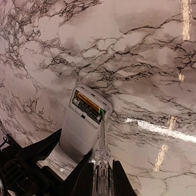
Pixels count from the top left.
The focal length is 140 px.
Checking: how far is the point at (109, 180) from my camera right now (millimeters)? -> About 75 mm.
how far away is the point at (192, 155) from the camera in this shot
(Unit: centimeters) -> 11.9 cm or so.
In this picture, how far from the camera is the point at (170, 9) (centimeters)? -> I'd estimate 9.5 cm.
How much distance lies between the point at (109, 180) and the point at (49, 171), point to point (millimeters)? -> About 177 mm, straight-line.
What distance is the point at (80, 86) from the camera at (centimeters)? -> 17.0 cm or so.
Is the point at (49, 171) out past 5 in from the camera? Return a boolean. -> True
